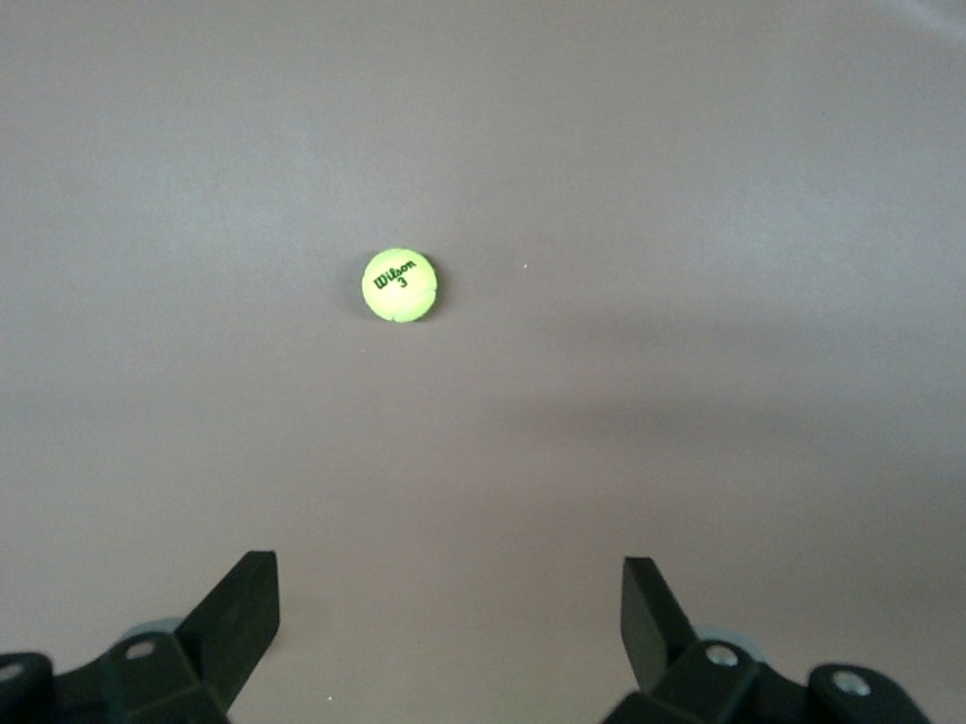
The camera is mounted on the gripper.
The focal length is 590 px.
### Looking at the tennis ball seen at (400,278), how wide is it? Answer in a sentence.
To fit around the tennis ball seen at (400,278), the fingers should spread 7 cm.

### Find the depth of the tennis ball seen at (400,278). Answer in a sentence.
Seen from the camera, the tennis ball seen at (400,278) lies at a depth of 52 cm.

